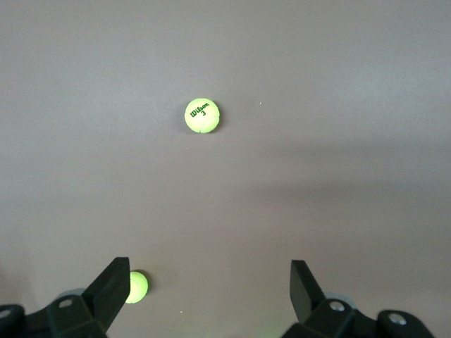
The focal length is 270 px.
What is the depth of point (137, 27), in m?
0.55
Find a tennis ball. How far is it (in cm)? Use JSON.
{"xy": [202, 112], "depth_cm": 51.9}
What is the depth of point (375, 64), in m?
0.56
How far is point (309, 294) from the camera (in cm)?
11.5
